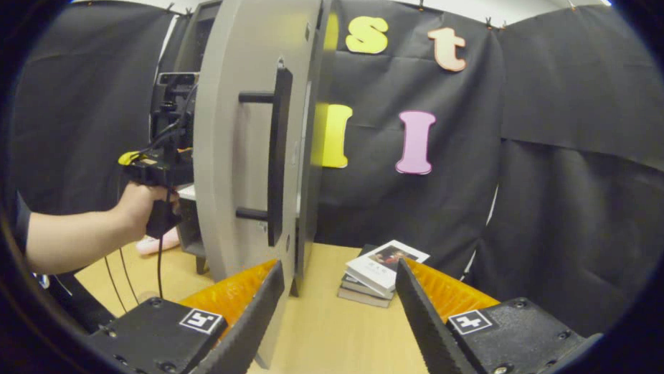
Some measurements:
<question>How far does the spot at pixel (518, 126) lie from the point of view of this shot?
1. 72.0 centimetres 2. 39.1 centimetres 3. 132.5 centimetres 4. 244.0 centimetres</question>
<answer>1</answer>
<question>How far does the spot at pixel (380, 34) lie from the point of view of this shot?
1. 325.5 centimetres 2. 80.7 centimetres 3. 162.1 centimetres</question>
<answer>2</answer>
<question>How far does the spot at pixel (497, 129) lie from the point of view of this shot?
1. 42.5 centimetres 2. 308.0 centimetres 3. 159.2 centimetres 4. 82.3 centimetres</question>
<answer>4</answer>
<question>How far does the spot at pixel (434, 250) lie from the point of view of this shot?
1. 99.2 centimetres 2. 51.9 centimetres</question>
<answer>1</answer>
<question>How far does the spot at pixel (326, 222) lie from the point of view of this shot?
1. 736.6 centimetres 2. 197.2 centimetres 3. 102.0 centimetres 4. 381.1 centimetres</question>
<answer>3</answer>
